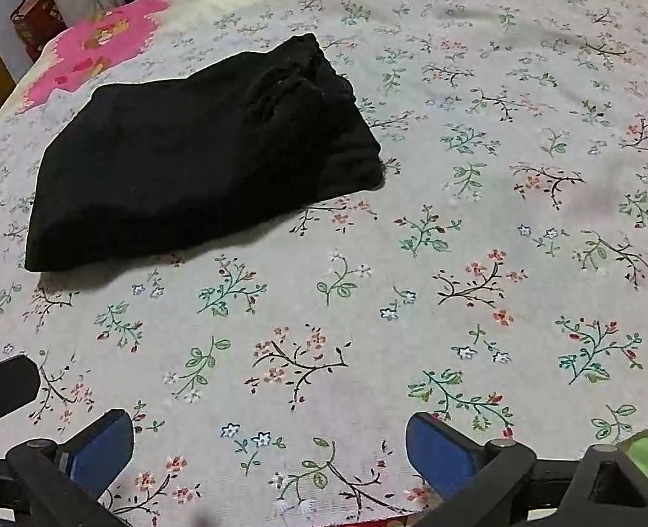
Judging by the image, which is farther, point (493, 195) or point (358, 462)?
point (493, 195)

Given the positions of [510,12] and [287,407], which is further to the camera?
[510,12]

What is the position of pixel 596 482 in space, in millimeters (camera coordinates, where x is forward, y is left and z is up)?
(69, -51, -38)

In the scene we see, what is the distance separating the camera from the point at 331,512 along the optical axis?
170 mm

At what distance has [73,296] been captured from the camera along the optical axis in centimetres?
31.6

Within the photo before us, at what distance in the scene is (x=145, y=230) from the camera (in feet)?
1.03

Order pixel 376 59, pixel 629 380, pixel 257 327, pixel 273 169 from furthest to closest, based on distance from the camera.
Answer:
pixel 376 59 > pixel 273 169 > pixel 257 327 > pixel 629 380

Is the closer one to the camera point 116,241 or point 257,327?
point 257,327

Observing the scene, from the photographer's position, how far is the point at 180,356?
255mm

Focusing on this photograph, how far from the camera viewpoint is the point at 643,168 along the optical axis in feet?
0.94

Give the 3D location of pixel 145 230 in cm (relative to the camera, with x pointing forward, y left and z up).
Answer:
(31.3, 12.5, 2.5)

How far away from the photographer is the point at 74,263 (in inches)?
12.96

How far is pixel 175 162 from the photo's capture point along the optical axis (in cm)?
34.3

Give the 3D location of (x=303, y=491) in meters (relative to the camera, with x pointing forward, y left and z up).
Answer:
(0.178, 0.007, -0.094)

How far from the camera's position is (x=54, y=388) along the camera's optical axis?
0.845ft

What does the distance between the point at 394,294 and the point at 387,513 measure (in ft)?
0.39

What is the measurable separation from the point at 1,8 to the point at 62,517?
243.6cm

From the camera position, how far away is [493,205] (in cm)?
29.0

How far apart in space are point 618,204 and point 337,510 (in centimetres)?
25.8

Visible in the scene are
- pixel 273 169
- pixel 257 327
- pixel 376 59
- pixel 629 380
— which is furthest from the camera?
pixel 376 59

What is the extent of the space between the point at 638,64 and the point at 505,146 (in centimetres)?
25.3

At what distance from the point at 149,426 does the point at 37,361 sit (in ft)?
0.41
